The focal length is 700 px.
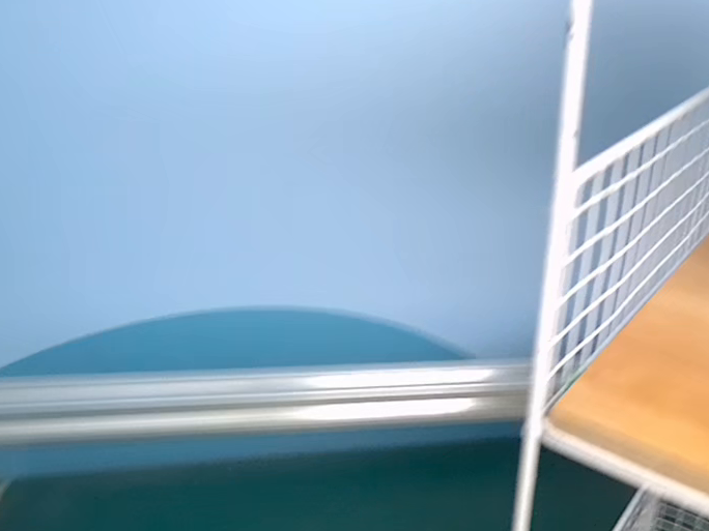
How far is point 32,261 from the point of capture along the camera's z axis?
0.499m

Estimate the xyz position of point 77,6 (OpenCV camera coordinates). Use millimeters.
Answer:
(-127, -118, 438)

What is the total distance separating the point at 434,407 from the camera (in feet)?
1.563

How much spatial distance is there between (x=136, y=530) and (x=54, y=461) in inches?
3.27

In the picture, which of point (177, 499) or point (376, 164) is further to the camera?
point (177, 499)

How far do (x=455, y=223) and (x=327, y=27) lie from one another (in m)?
0.130

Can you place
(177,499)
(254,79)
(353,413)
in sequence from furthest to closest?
1. (177,499)
2. (353,413)
3. (254,79)

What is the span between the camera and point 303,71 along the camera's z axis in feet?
1.458

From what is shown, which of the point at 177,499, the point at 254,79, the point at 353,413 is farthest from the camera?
the point at 177,499

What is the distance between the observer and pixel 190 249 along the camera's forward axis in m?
0.494

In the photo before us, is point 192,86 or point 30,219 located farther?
point 30,219

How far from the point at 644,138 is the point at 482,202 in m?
0.265

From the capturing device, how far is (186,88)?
0.454 meters

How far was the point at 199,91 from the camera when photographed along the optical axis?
0.454m

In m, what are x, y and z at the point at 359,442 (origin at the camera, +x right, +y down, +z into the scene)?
(0.007, 0.127, 0.543)

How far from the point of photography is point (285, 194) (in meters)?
0.475

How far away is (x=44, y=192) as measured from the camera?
0.480 m

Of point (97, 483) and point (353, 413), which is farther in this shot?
point (97, 483)

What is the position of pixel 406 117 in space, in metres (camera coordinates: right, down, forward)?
(0.036, -0.081, 0.449)

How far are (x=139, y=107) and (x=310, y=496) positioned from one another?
251 mm

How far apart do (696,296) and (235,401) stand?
0.317m

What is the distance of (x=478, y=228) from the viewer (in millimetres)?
476

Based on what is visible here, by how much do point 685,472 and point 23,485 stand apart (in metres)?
0.491
